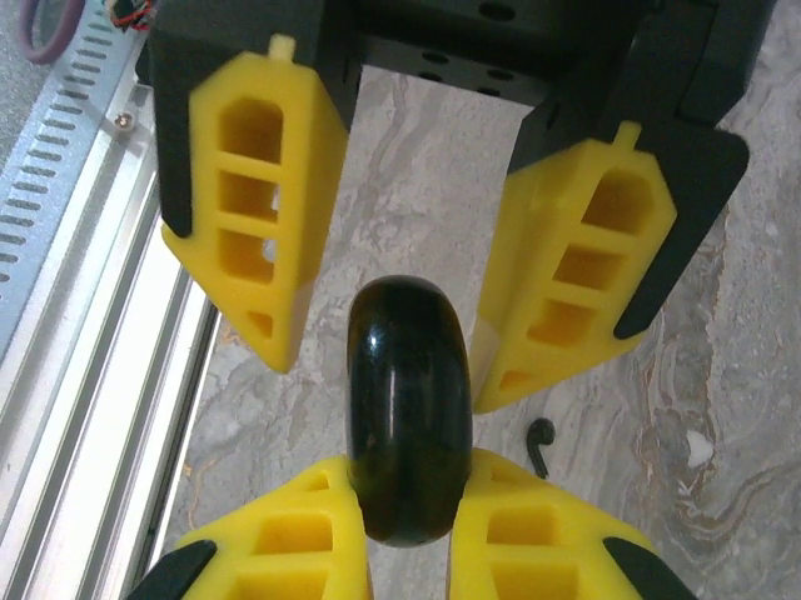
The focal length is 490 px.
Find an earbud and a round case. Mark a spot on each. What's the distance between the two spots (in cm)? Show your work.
Earbud: at (540, 431), depth ~ 27.8 cm
Round case: at (409, 413), depth ~ 7.3 cm
Difference across the image ~ 9.7 cm
Depth difference = 27.8 - 7.3 = 20.5 cm
Distance = sqrt(difference across the image**2 + depth difference**2) = sqrt(9.7**2 + 20.5**2) = 22.7 cm
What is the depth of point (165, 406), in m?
0.252
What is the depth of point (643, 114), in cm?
7.3
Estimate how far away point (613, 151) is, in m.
0.075
